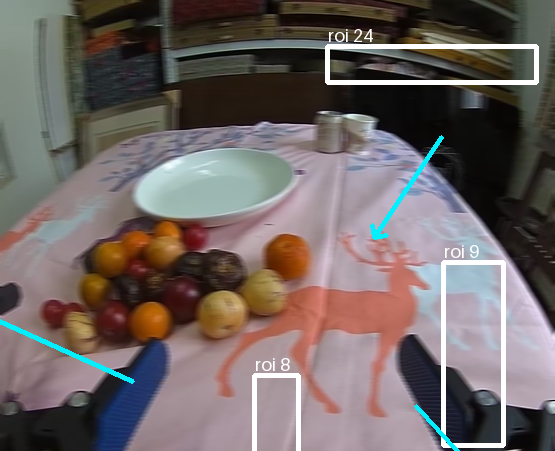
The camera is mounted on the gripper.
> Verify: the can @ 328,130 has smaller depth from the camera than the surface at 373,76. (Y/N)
Y
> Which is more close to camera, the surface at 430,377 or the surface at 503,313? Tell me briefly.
the surface at 430,377
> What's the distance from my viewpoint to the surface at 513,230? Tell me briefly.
Its depth is about 28.0 in.
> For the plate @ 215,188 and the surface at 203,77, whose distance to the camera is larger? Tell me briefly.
Probably the surface at 203,77.
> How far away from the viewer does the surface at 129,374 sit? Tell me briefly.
3.0 in from the camera.
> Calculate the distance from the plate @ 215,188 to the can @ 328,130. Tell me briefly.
About 11.5 in, straight-line.
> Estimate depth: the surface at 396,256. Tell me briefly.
12.4 in.
